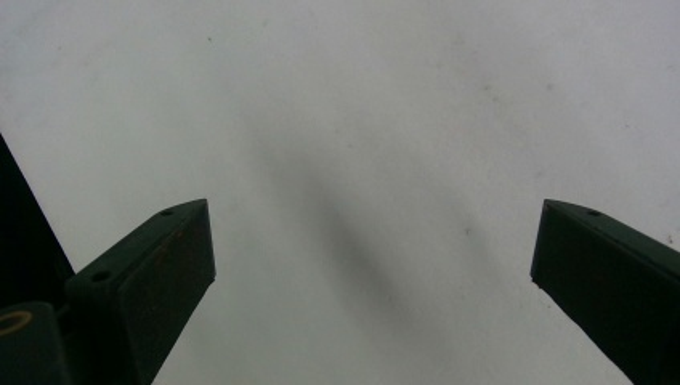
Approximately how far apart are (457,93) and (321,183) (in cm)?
6.7

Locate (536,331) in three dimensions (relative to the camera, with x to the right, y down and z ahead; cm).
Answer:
(7.9, 5.6, 13.9)

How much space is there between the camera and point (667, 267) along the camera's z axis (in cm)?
6.1

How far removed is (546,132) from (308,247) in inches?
4.23

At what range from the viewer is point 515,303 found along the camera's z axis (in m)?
0.140

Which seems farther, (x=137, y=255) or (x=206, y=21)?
(x=206, y=21)

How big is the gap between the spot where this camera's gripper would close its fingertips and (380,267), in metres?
0.043

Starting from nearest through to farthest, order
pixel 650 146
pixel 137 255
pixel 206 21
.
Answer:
pixel 137 255
pixel 650 146
pixel 206 21

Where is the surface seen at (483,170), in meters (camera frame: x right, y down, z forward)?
(0.058, -0.009, 0.141)

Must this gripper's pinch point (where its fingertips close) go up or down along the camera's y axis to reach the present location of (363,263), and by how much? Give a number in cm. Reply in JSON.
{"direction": "down", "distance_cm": 2.4}

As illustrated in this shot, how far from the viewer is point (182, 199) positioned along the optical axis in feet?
0.520

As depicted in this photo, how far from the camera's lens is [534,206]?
139 millimetres

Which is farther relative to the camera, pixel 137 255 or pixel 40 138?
pixel 40 138

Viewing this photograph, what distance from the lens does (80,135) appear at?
0.540ft

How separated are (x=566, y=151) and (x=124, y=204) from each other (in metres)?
0.193

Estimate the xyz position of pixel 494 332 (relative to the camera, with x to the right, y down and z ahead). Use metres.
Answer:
(0.063, 0.057, 0.141)

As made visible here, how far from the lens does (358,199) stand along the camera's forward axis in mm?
148

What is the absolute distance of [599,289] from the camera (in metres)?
0.074

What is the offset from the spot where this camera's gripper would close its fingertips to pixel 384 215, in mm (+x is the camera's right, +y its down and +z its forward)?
(10, 3, 34)

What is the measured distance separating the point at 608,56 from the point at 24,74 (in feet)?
0.852

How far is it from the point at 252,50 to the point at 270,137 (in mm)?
39

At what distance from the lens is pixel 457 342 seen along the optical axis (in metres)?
0.143

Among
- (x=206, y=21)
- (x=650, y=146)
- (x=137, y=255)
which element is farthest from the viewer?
(x=206, y=21)

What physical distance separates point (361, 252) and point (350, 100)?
0.065m

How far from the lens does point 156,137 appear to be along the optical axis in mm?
160

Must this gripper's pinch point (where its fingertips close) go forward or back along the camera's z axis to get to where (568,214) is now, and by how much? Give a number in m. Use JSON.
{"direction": "back", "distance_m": 0.030}

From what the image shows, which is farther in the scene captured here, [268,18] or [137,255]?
[268,18]
